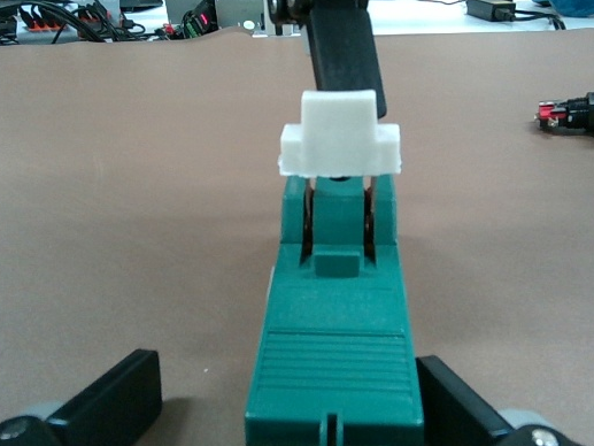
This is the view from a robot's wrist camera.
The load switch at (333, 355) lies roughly 51 millimetres from the fingertips.
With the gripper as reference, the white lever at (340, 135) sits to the right.
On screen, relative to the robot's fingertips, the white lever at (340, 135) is higher.
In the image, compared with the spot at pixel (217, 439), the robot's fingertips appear higher.
